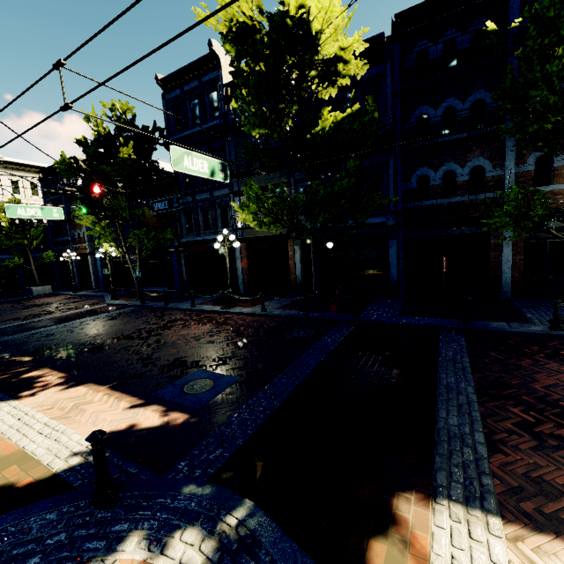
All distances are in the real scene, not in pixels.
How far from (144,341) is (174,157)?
655 cm

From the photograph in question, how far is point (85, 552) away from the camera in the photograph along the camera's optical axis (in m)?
2.80

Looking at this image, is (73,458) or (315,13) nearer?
(73,458)

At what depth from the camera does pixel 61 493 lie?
11.7 ft

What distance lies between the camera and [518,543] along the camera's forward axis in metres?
2.64

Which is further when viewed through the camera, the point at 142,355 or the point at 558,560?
the point at 142,355

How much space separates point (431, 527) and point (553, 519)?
1.24 m

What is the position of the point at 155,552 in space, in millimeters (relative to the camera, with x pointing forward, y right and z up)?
(2758, -1237, -2641)

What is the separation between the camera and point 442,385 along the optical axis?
5461 mm

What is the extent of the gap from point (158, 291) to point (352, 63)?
18886mm

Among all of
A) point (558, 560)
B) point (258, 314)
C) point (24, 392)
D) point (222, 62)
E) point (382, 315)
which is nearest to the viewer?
point (558, 560)

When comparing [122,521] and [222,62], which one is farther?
[222,62]

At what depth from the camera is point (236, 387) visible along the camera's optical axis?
19.7 ft

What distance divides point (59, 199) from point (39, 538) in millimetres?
33387

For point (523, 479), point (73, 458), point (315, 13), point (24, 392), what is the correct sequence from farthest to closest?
1. point (315, 13)
2. point (24, 392)
3. point (73, 458)
4. point (523, 479)

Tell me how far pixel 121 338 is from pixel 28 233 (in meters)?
20.9

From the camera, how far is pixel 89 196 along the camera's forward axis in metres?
8.77

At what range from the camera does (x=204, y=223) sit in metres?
19.1

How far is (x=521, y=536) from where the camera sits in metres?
2.70

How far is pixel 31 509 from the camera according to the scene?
3318mm

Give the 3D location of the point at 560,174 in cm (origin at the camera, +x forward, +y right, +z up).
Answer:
(1025, 1014, 389)

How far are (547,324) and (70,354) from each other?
561 inches

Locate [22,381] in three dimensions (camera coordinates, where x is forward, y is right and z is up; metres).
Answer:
(7.11, -6.54, -2.50)
